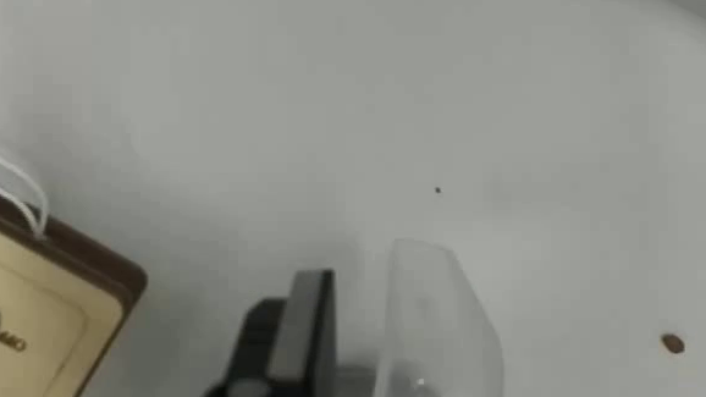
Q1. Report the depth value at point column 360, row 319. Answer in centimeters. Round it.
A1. 28 cm

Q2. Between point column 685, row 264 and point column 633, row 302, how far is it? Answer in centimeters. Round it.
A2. 2 cm

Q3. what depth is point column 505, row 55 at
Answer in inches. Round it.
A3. 10 in

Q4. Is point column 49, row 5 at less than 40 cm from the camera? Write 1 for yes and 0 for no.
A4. 1

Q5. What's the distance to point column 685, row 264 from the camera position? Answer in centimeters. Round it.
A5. 27 cm

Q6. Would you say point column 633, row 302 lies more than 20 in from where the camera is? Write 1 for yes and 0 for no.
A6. 0

